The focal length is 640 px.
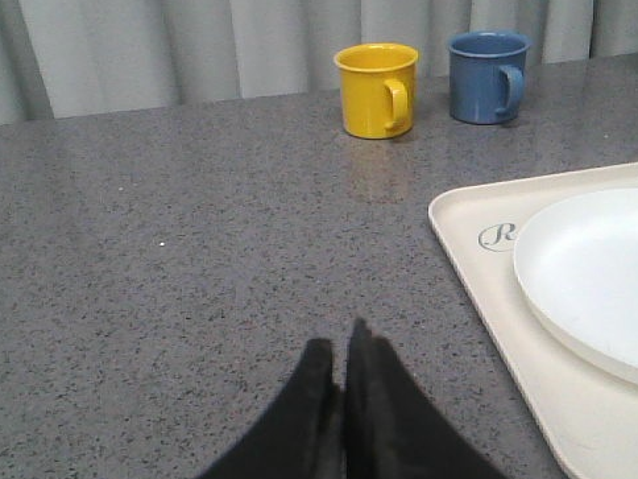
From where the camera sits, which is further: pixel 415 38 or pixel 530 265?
pixel 415 38

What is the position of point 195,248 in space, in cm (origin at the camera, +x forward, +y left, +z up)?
(45.4, 8.5, -0.6)

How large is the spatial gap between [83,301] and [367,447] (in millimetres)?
361

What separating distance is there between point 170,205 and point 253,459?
45.4 cm

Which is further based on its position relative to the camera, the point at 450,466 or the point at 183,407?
the point at 183,407

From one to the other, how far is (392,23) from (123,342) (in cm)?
46.2

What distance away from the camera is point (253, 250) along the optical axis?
17.58 inches

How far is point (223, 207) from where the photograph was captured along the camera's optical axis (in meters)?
0.501

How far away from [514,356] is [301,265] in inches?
5.97

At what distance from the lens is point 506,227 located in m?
0.440

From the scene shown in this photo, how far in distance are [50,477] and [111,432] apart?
31 mm

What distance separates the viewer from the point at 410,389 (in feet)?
0.307

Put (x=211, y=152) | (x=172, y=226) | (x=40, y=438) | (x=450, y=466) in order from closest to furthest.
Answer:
(x=450, y=466) → (x=40, y=438) → (x=172, y=226) → (x=211, y=152)

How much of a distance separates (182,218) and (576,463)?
0.323 metres

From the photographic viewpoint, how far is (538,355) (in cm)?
33.5

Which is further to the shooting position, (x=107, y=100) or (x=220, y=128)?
(x=107, y=100)

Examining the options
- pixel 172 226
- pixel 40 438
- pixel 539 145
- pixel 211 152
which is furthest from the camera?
pixel 211 152

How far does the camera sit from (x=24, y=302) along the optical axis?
16.45 inches

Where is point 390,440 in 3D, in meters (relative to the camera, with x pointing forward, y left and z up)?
(0.078, -0.009, -0.024)

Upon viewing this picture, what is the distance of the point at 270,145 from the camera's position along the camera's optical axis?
23.43 inches

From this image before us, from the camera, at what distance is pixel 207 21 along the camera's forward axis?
2.212ft

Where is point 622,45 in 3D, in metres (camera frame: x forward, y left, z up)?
(0.730, -0.349, 0.222)

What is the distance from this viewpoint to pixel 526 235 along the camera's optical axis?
1.314 feet
